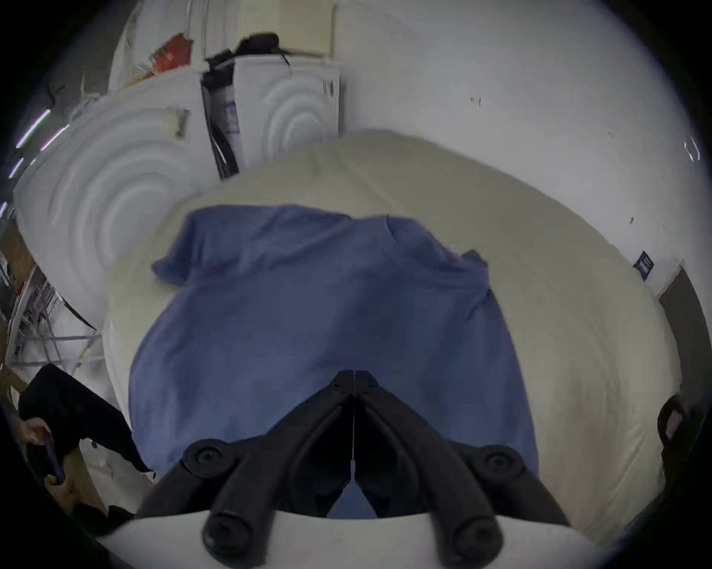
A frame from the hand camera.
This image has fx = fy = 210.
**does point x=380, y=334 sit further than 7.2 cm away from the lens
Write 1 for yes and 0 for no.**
1

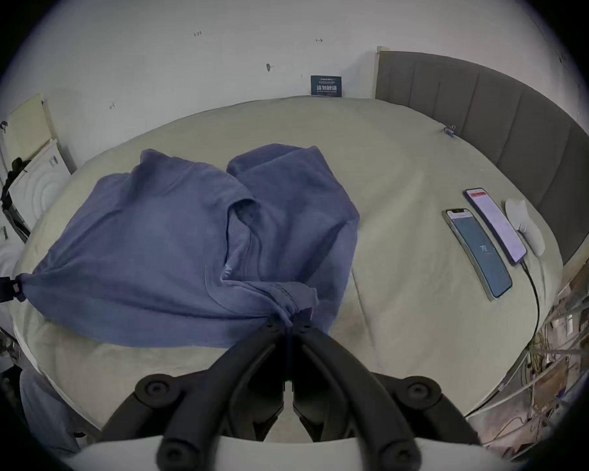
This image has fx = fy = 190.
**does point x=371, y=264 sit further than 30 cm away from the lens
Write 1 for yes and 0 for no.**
0

